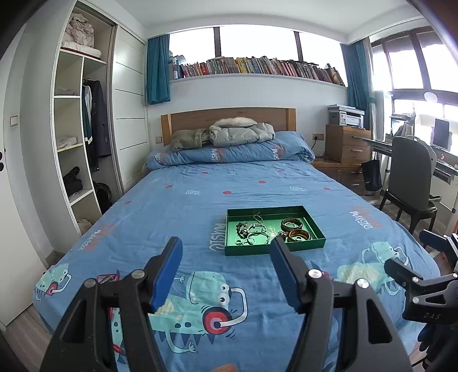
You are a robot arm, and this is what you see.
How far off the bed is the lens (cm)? 35.2
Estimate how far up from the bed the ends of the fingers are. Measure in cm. 26.8
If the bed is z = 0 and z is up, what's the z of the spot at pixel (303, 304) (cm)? 27.8
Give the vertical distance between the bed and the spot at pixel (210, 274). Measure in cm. 0.0
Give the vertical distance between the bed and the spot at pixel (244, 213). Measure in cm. 1.5
